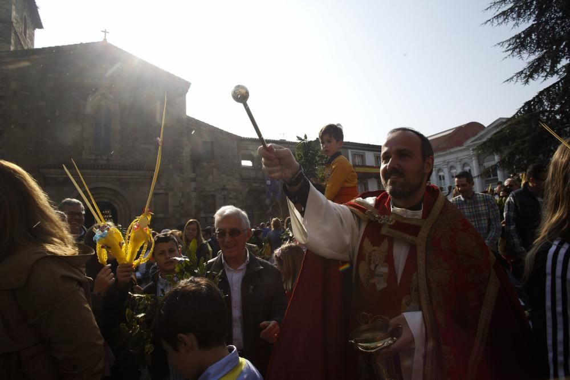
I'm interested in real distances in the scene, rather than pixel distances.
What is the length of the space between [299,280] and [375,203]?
0.77m

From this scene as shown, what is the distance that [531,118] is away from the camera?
14.8 meters

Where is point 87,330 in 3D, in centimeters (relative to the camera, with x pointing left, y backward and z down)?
(100, -186, 71)

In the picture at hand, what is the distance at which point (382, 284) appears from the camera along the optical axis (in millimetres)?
2172

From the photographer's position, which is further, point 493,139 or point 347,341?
point 493,139

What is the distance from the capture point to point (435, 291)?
2045 mm

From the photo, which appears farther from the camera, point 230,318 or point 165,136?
point 165,136

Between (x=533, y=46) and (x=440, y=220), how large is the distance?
54.9 feet

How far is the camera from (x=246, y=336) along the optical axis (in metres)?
3.28

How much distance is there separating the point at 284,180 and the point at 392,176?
0.71m

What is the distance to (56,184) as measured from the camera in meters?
18.0

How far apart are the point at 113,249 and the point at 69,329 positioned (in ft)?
4.09

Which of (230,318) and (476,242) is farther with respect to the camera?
(230,318)

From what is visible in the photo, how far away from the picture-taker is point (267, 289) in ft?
11.3

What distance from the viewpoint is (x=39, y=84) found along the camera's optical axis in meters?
18.7

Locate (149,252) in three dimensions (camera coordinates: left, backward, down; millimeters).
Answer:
(1212, -3303, 556)

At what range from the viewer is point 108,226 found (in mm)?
3068

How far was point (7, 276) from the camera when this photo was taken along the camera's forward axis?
1.77m

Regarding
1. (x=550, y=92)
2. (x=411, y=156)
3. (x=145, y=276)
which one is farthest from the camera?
(x=550, y=92)

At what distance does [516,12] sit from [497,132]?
489 cm

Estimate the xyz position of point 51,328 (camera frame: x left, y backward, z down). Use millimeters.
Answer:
(1131, -1784, 670)

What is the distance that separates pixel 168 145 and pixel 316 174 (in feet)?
58.1

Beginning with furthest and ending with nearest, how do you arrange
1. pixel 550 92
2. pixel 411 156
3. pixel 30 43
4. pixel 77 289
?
pixel 30 43, pixel 550 92, pixel 411 156, pixel 77 289
